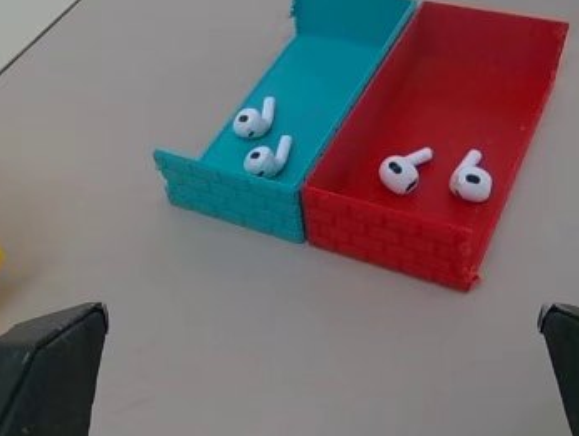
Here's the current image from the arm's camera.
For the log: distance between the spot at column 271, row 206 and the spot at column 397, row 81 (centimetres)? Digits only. 10.5
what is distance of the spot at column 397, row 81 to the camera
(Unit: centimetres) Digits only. 33.7
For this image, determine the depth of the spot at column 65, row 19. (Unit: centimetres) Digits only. 43.4
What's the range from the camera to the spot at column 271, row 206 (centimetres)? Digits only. 28.0
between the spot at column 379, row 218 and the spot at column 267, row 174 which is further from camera spot at column 267, row 174
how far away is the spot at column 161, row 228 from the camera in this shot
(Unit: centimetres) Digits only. 30.0
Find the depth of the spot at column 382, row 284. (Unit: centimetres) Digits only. 26.7
